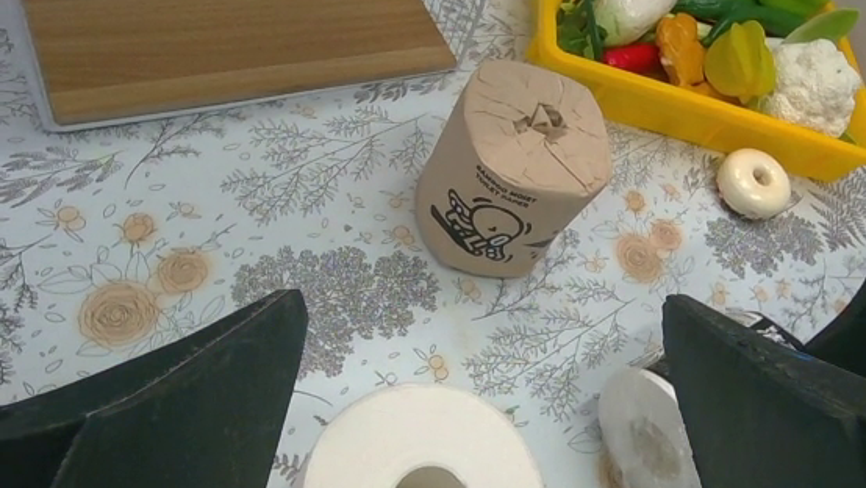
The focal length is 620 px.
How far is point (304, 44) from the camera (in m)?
0.47
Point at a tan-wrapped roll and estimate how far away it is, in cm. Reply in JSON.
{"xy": [519, 163], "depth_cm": 35.6}
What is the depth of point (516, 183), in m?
0.35
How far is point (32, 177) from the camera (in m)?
0.36
